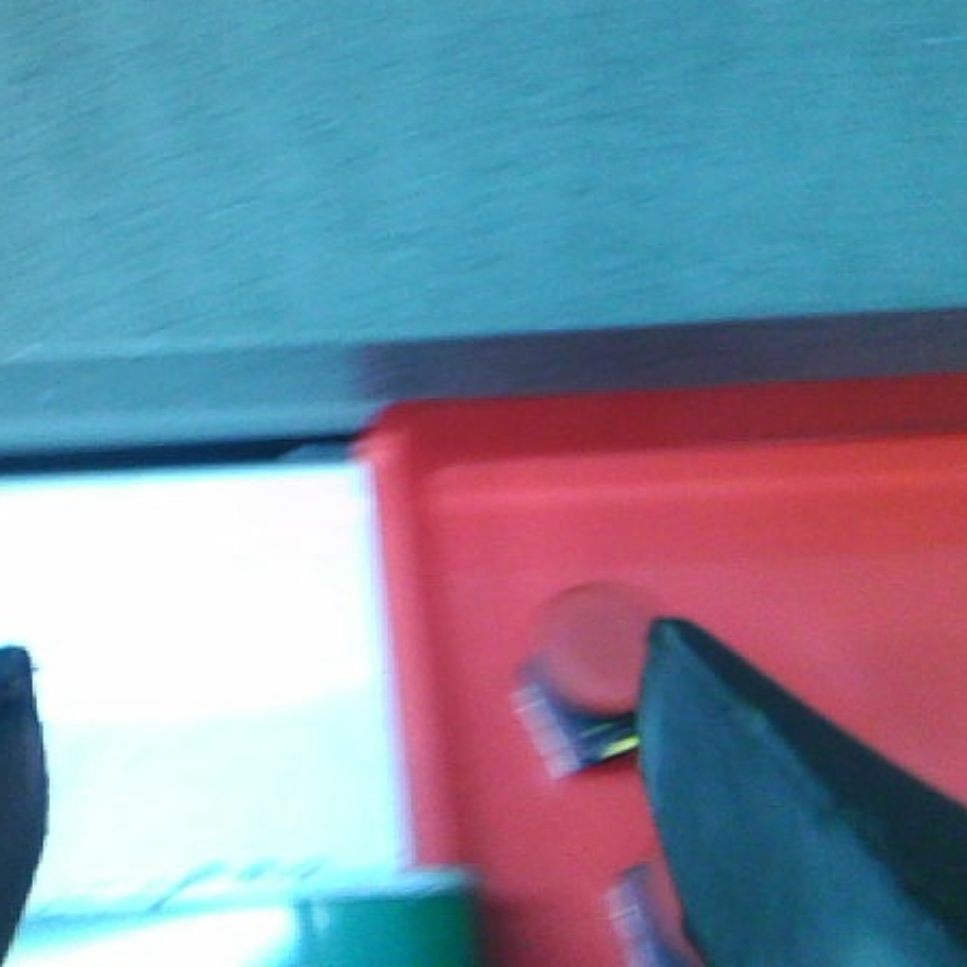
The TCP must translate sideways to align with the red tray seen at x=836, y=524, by 18.5 cm right.
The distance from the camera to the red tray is 39.9 cm.
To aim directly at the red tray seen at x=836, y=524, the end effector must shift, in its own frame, down.
